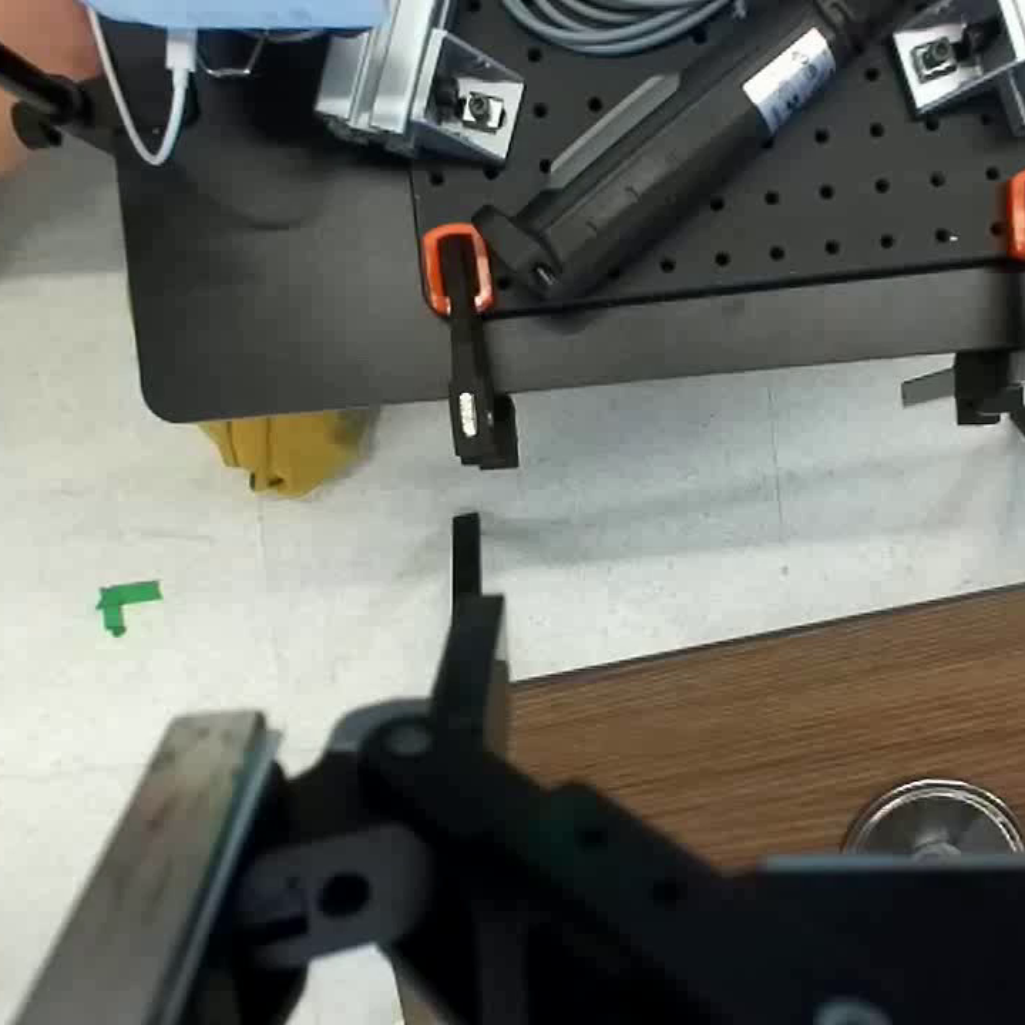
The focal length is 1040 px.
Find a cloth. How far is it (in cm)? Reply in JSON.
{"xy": [293, 450], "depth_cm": 112.9}
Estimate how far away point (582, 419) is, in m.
1.25
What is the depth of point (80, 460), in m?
1.23
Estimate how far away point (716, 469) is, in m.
1.26
